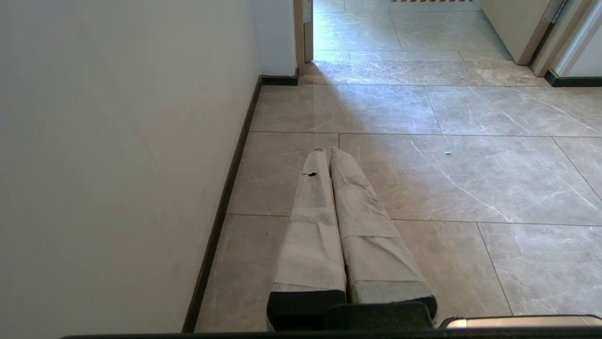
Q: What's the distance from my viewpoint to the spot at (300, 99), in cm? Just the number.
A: 140.4
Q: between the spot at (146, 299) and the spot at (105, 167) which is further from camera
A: spot at (146, 299)
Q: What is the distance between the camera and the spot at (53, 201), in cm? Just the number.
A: 35.2
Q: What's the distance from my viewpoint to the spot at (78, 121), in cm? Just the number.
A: 38.7
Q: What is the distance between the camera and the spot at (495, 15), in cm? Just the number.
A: 186.1
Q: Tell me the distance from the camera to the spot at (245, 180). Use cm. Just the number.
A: 106.4
